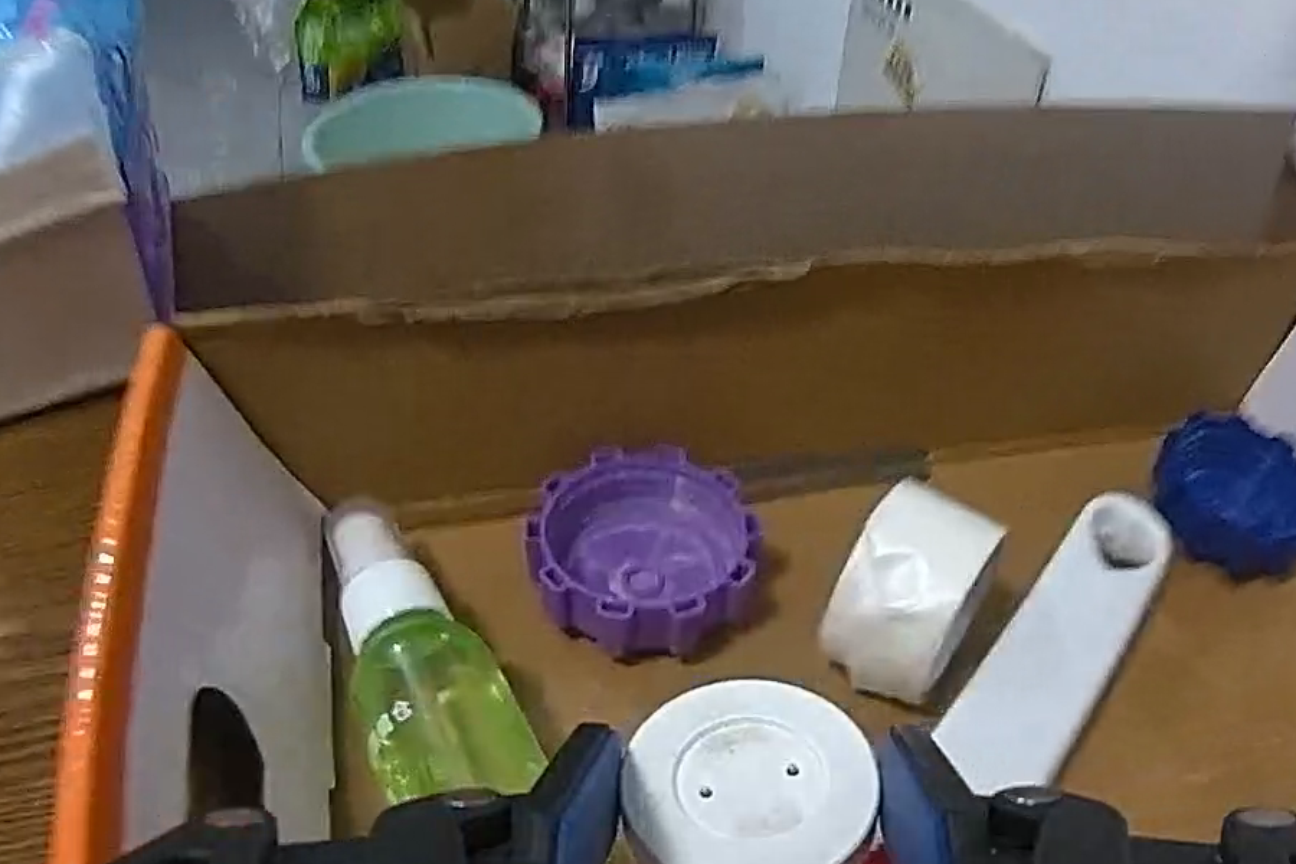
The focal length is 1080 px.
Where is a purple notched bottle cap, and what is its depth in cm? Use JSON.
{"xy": [642, 543], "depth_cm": 24.2}
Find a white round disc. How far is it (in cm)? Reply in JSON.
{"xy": [746, 784], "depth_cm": 13.1}
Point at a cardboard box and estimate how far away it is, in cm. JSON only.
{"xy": [978, 295], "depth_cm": 26.5}
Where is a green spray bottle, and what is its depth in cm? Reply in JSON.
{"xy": [435, 712], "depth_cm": 19.5}
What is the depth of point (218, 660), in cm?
17.7
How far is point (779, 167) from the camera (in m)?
0.425
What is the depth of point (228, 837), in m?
0.087
